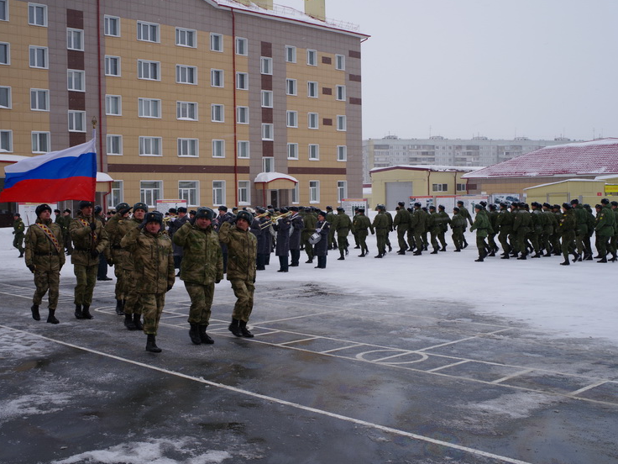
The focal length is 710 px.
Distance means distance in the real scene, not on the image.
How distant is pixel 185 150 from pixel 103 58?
770 centimetres

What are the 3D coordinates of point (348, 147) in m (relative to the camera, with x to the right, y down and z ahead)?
(3.09, -6.55, 54.96)

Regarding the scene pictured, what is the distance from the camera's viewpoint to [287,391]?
24.5ft

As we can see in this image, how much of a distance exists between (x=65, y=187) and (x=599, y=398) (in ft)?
34.1

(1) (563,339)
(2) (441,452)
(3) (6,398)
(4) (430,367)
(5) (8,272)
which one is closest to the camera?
(2) (441,452)

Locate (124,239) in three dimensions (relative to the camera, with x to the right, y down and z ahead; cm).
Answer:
(-270, 12, 1034)

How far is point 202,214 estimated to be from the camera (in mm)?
10100

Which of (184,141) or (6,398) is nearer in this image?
(6,398)

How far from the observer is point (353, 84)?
54.7 meters

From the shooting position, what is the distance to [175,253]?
801 inches

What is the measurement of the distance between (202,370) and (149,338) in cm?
142

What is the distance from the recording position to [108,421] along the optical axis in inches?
254

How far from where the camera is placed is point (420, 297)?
14818 mm

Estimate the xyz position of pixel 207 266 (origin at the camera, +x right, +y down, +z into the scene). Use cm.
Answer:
(-141, 49, 986)

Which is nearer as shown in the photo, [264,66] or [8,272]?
[8,272]

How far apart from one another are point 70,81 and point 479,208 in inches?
1076

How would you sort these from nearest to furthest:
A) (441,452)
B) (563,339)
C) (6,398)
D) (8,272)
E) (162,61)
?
(441,452)
(6,398)
(563,339)
(8,272)
(162,61)

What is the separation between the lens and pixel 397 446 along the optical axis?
5.77 m

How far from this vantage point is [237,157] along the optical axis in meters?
48.1

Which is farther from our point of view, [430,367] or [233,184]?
[233,184]

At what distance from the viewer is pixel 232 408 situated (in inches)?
269

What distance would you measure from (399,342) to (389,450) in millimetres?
4568

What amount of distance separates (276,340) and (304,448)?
4.67 metres
